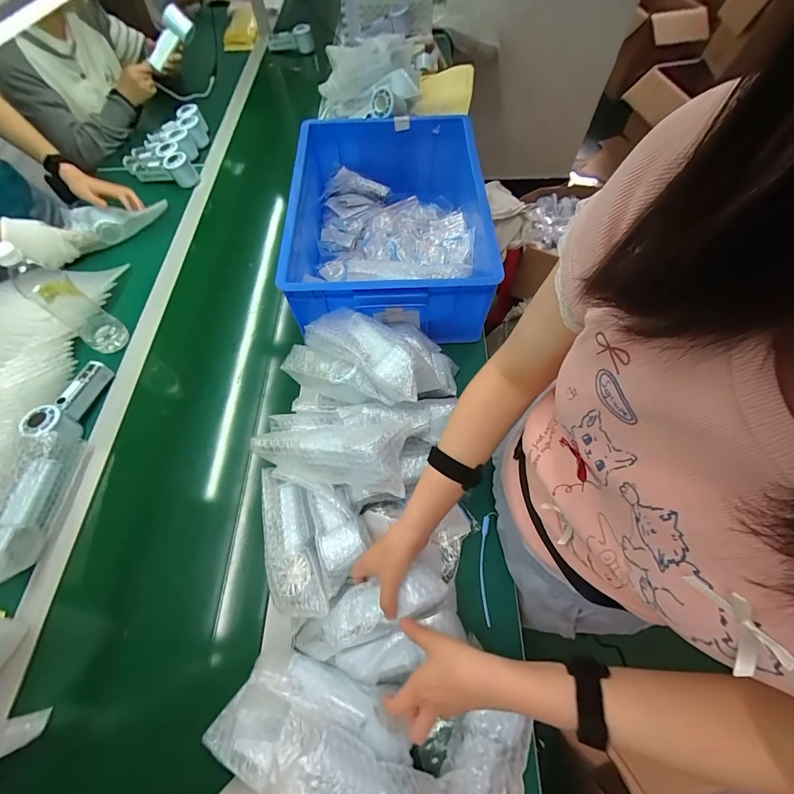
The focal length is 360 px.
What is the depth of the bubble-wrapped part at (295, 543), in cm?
48.2
